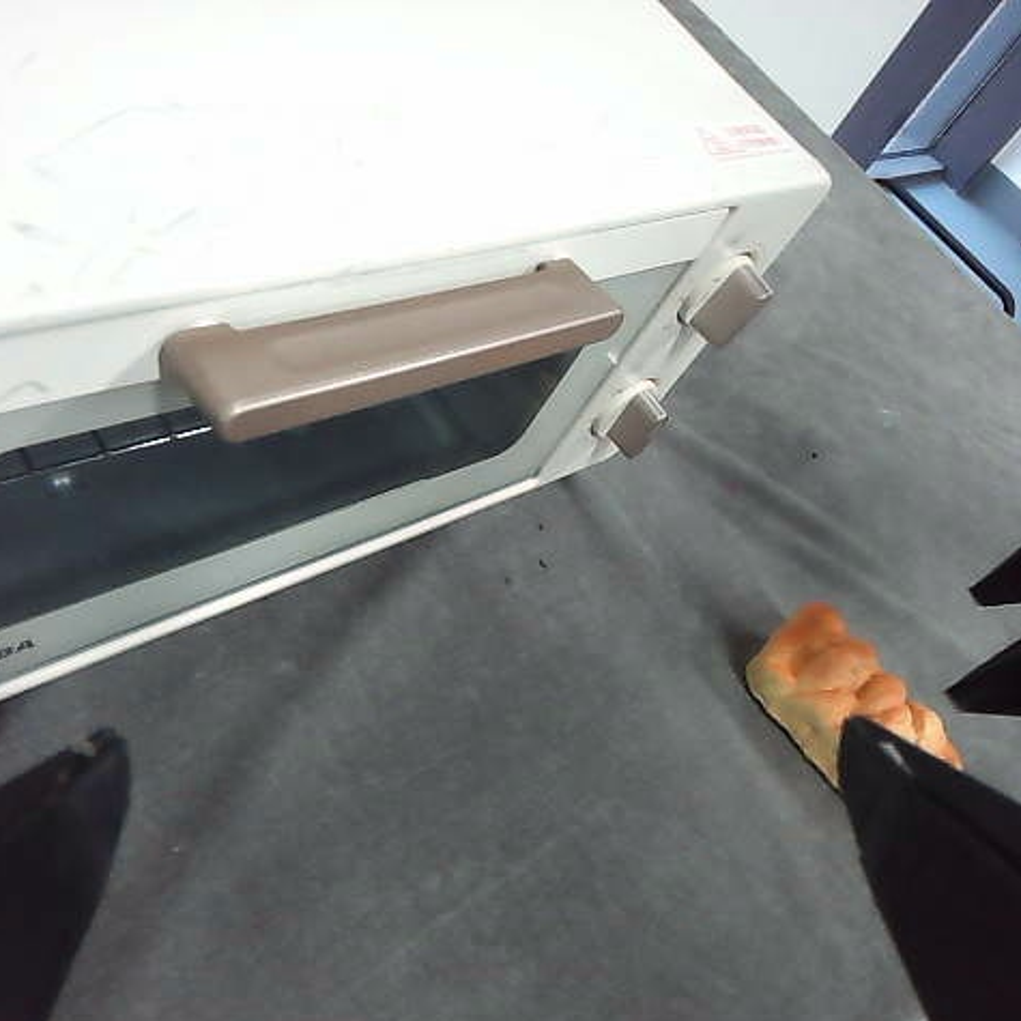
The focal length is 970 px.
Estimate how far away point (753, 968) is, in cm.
39.8
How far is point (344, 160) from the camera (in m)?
0.258
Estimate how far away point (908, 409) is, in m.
0.705
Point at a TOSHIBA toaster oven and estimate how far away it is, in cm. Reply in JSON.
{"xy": [162, 353], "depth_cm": 22.0}
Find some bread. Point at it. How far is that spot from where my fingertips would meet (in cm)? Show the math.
Where the fingertips would meet: at (495, 751), depth ≈ 12.3 cm
Bread: at (817, 676), depth ≈ 45.6 cm
Forward = object depth − fingertip depth = 45.6 − 12.3 = 33.3 cm
Right of the fingertips ≈ 15.3 cm
Down from the fingertips ≈ 4.5 cm
Total distance = √(forward² + right² + down²) = √(33.3² + 15.3² + 4.5²) = 36.9 cm
